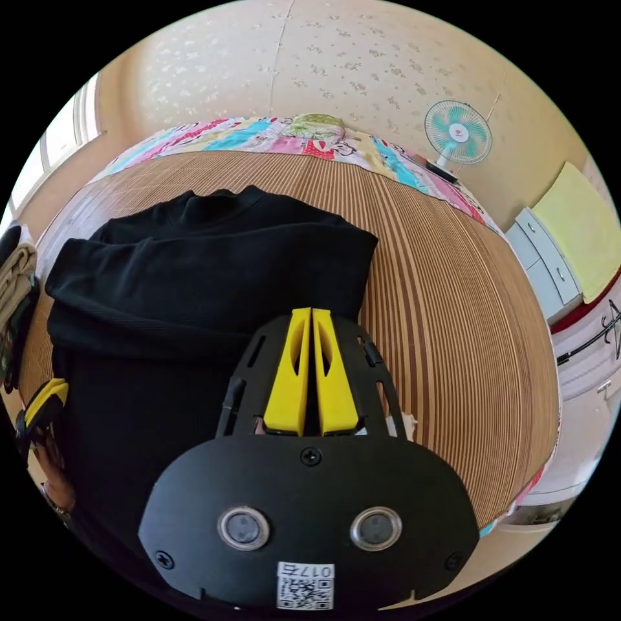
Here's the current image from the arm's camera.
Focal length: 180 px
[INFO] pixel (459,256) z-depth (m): 0.298
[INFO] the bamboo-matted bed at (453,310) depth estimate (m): 0.227
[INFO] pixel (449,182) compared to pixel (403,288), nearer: pixel (403,288)
